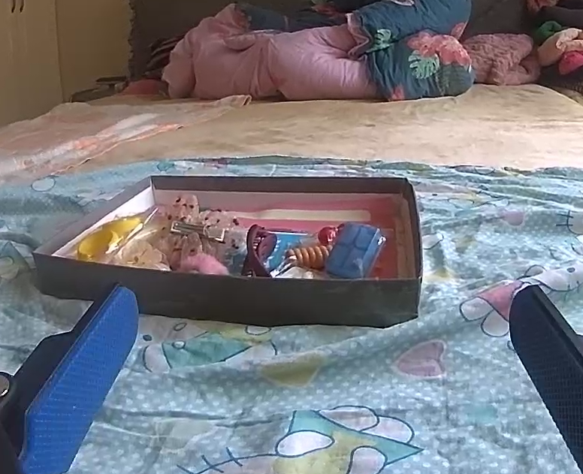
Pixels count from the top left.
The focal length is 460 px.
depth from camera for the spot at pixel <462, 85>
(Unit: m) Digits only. 1.29
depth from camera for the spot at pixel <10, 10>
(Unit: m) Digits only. 2.19
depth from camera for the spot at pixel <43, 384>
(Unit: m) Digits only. 0.08
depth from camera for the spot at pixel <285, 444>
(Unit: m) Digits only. 0.22
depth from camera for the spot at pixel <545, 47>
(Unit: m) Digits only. 1.52
